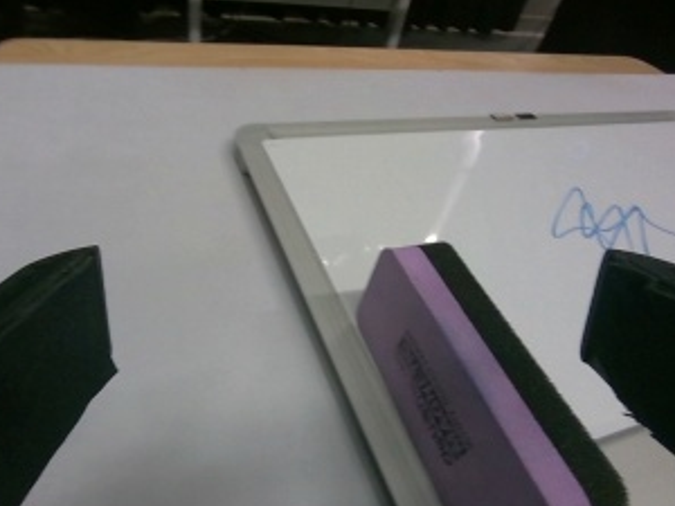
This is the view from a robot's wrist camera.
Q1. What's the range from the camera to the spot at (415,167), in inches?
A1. 13.1 inches from the camera.

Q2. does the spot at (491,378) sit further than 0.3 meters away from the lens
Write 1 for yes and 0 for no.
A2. 0

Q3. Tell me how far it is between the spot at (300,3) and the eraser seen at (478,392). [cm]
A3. About 176.9 centimeters.

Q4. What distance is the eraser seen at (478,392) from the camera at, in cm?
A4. 15.8 centimeters, roughly.

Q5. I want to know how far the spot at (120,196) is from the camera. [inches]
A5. 10.4 inches or so.

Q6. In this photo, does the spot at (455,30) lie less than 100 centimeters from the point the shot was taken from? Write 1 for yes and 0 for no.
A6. 0

